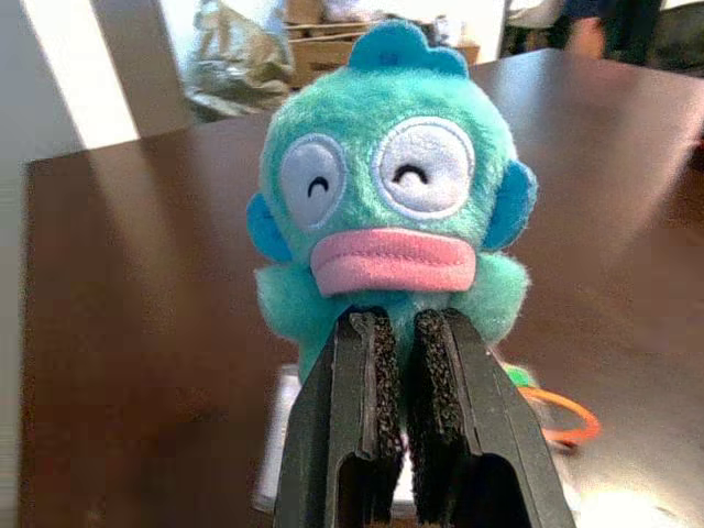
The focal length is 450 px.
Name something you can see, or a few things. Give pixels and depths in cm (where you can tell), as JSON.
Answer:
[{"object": "teal plush keychain", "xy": [389, 209], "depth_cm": 9.8}, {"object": "orange ring", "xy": [564, 418]}]

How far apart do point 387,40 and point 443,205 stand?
0.04 m

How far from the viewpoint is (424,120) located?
0.321ft

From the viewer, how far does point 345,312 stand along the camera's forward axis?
0.10m

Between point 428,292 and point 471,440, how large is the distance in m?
0.04

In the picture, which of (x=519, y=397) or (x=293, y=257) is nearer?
(x=519, y=397)

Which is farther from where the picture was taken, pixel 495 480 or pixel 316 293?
pixel 316 293

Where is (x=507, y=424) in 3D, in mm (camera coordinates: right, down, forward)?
(24, 25, 68)

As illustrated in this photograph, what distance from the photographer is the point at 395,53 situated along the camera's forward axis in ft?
0.36

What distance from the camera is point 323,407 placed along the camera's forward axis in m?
0.07

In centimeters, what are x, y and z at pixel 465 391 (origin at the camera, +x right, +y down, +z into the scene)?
(1.9, 2.1, 7.2)

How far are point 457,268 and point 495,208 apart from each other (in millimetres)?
20

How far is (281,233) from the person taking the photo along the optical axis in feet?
0.39

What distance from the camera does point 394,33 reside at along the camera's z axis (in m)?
0.11

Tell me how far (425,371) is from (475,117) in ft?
0.20

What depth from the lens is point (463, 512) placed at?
0.07 metres

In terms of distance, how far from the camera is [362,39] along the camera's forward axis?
110 mm
